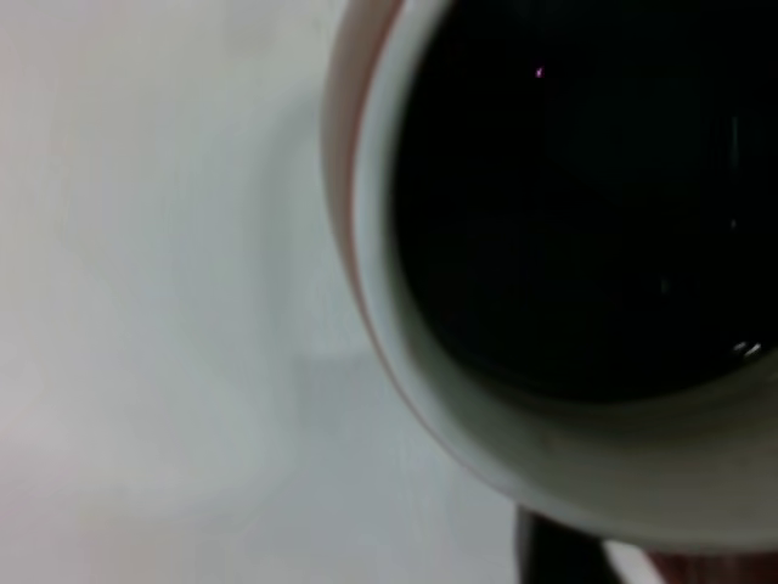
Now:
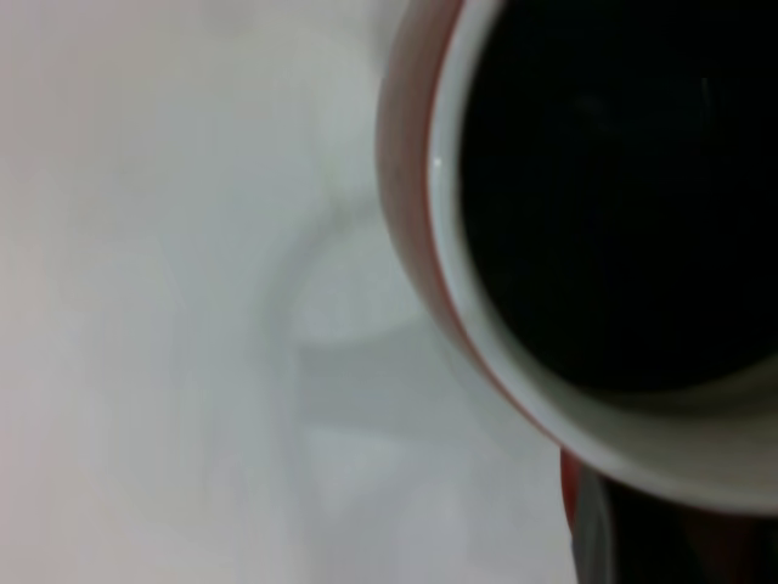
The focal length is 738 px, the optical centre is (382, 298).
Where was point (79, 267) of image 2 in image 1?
out of view
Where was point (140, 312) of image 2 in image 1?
out of view
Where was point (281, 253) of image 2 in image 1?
out of view
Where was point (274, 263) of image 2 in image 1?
out of view
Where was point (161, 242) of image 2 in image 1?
out of view
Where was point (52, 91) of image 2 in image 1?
out of view
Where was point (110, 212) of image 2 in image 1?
out of view
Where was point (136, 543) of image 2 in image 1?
out of view
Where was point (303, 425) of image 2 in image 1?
out of view
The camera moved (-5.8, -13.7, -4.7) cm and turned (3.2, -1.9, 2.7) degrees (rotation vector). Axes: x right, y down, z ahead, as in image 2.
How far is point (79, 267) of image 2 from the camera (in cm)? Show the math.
In image 1: out of view, so can't triangulate
Estimated depth ~ 18.6 cm
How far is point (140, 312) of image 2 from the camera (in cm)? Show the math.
In image 1: out of view, so can't triangulate
Estimated depth ~ 19.0 cm
